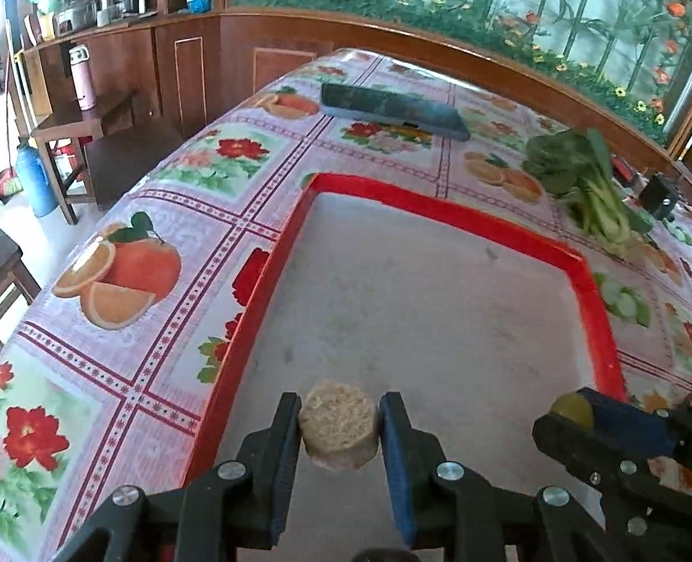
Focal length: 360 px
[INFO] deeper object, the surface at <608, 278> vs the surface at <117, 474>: surface at <608, 278>
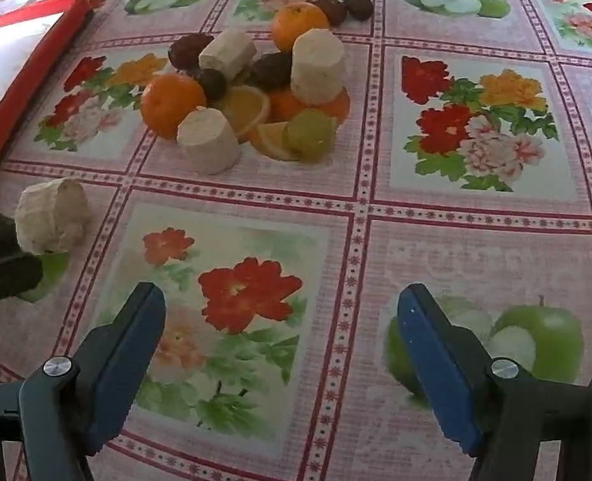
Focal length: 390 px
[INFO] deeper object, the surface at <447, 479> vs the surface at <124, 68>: surface at <124, 68>
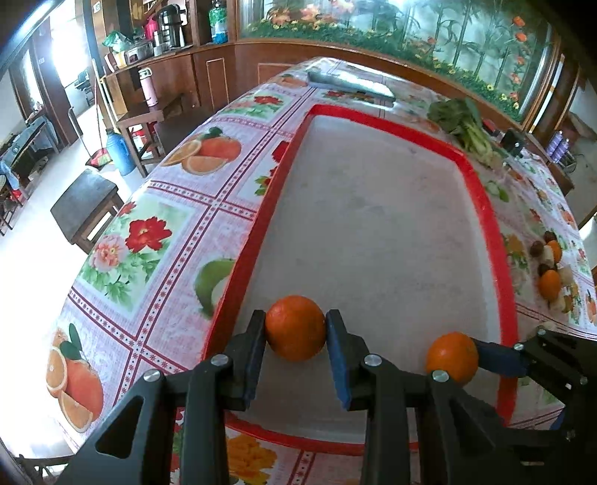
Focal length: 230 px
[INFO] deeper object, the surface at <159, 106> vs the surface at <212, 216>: surface at <159, 106>
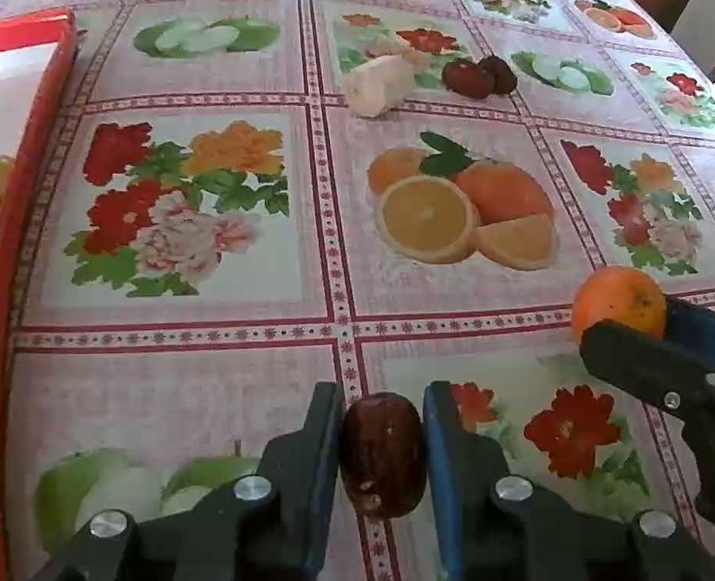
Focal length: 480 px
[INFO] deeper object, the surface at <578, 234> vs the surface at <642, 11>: surface at <642, 11>
